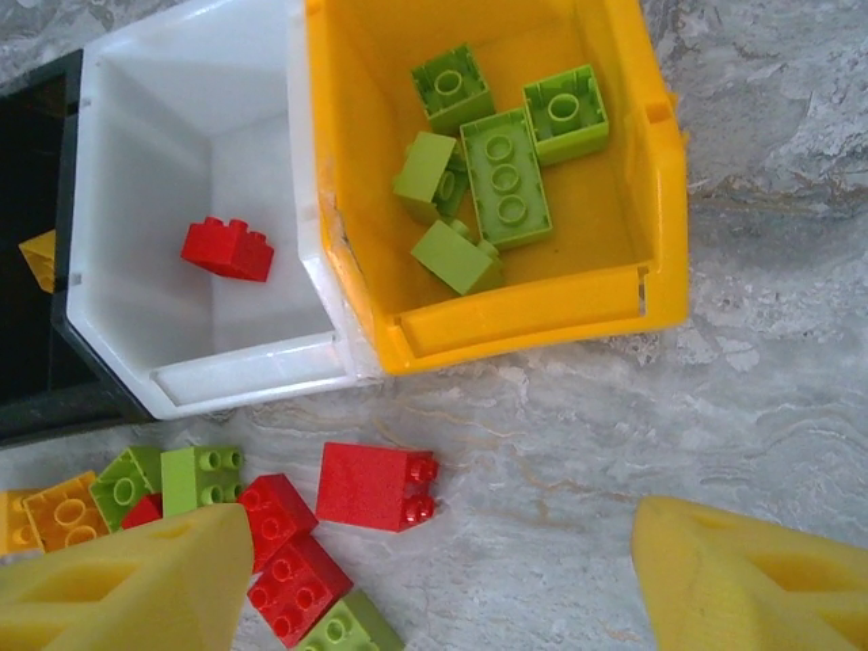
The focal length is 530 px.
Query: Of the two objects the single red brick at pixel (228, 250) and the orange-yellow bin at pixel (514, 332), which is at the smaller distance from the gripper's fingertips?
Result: orange-yellow bin
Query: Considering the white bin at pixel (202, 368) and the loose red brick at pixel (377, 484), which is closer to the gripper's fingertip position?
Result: loose red brick
